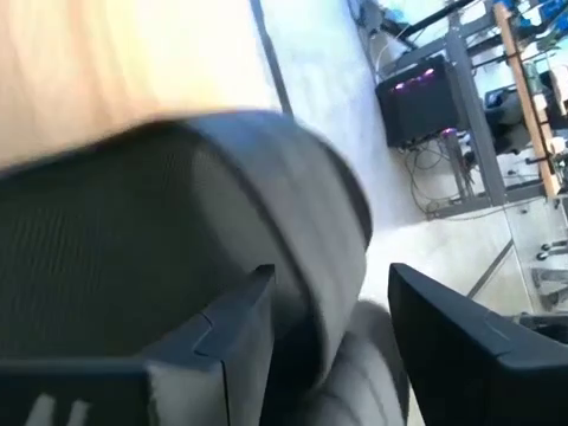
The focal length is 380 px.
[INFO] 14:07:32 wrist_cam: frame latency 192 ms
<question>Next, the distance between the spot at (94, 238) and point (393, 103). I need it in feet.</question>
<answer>About 8.7 ft</answer>
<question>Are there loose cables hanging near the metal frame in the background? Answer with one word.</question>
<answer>Yes</answer>
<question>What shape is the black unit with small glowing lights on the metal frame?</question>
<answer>Boxy and rectangular</answer>
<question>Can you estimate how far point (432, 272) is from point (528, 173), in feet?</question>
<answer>About 3.1 ft</answer>
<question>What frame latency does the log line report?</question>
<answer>The log line reports a frame latency of 192 ms.</answer>
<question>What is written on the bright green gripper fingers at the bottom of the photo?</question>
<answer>The gripper fingers are black, not bright green, and no writing can be seen on them.</answer>
